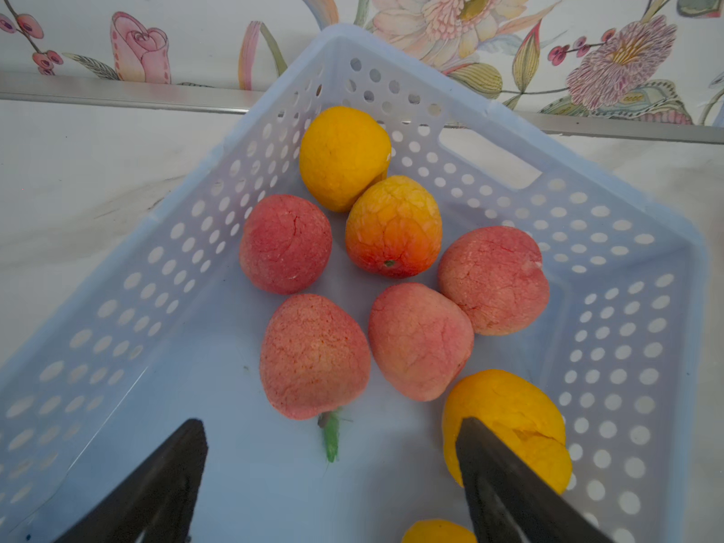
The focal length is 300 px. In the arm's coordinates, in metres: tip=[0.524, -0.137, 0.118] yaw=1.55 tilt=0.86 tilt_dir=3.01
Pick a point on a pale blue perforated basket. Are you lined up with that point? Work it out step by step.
Pale blue perforated basket: at (160, 325)
Going straight down, the gripper lands at: (313, 416)
Error right in the picture ≈ -0.090 m
Error up in the picture ≈ 0.047 m
Picture right, in the arm's axes = (cos(yaw), sin(yaw)) = (cos(1.55), sin(1.55)) = (0.021, 1.000)
Picture up, in the arm's axes = (-sin(yaw), cos(yaw)) = (-1.000, 0.021)
Move = error right × picture right + error up × picture up = -0.090 × (0.021, 1.000) + 0.047 × (-1.000, 0.021) = (-0.049, -0.089) m
Goal = tip + move = (0.524, -0.137) + (-0.049, -0.089) = (0.475, -0.226) m
Length of the move = √((-0.049)² + (-0.089)²) = 0.102 m
Lined up (within 0.02 m)? 0.102 ≥ 0.02, so no
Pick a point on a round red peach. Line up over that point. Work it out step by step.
Round red peach: at (314, 364)
Going straight down, the gripper lands at: (313, 416)
Error right in the picture ≈ -0.003 m
Error up in the picture ≈ 0.024 m
Picture right, in the arm's axes = (cos(yaw), sin(yaw)) = (cos(1.55), sin(1.55)) = (0.021, 1.000)
Picture up, in the arm's axes = (-sin(yaw), cos(yaw)) = (-1.000, 0.021)
Move = error right × picture right + error up × picture up = -0.003 × (0.021, 1.000) + 0.024 × (-1.000, 0.021) = (-0.024, -0.002) m
Goal = tip + move = (0.524, -0.137) + (-0.024, -0.002) = (0.500, -0.139) m
Length of the move = √((-0.024)² + (-0.002)²) = 0.024 m
Already lined up (within 0.02 m)? 0.024 ≥ 0.02, so no
